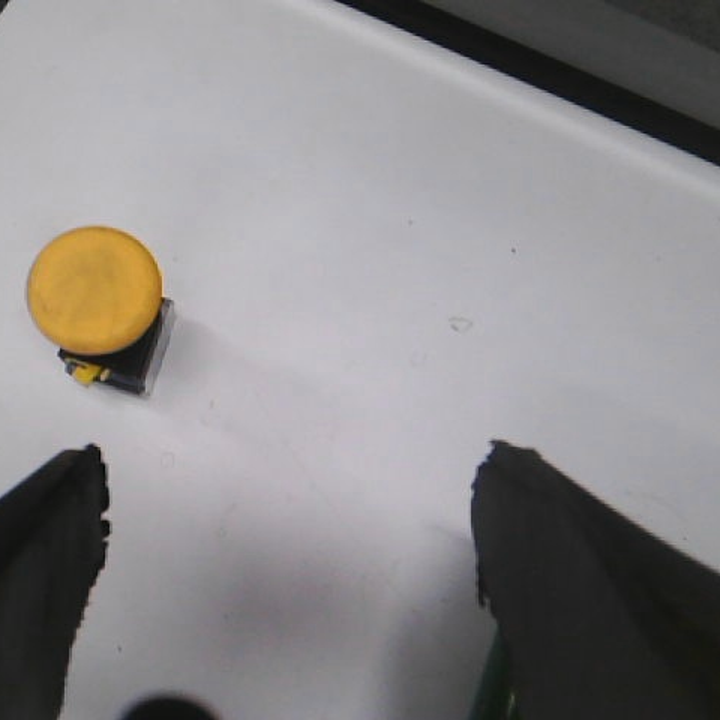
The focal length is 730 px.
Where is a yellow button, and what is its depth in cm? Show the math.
Position in the image: (93, 288)
Opposite edges: (27, 291), (161, 291)
Span in pixels = 161 − 27 = 134 px
Actual span ≈ 3.8 cm
Distance = focal length × actual span ÷ span in pixels = 730 × 3.8 ÷ 134 = 20.7 cm
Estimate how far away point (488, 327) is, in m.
0.30
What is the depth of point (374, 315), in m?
0.30
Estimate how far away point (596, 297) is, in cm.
30.9
